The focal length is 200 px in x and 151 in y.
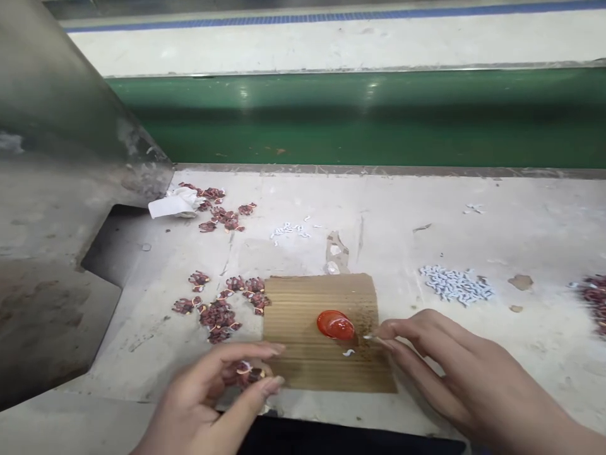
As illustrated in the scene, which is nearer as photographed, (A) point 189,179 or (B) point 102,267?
(B) point 102,267

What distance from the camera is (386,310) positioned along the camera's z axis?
267 mm

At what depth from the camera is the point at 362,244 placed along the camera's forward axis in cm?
30.7

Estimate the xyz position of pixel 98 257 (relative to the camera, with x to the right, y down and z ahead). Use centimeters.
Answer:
(-30.4, 6.0, 24.5)

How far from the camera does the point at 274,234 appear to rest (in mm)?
294

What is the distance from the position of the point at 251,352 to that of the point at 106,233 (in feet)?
1.02

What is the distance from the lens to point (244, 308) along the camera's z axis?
0.793 ft

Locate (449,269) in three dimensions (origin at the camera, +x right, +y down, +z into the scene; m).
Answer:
(0.190, 0.074, 0.308)

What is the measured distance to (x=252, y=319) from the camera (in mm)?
237

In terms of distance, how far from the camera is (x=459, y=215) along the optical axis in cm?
35.2

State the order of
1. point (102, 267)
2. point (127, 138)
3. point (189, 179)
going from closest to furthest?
point (127, 138) < point (102, 267) < point (189, 179)

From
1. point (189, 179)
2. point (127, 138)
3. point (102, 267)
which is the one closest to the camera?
point (127, 138)

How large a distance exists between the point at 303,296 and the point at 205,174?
0.31 m

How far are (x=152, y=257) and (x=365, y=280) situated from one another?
30.2cm

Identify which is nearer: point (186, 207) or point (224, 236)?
point (186, 207)

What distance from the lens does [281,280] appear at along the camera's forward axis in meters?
0.26

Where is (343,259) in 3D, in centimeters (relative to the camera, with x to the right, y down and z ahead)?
(5.4, 5.8, 29.3)

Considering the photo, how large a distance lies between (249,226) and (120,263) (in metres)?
0.20

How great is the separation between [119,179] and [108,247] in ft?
0.48

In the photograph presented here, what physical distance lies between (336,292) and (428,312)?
100 millimetres

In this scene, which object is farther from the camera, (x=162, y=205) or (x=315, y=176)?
(x=315, y=176)

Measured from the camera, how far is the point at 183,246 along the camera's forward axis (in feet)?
0.88

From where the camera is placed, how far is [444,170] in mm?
392
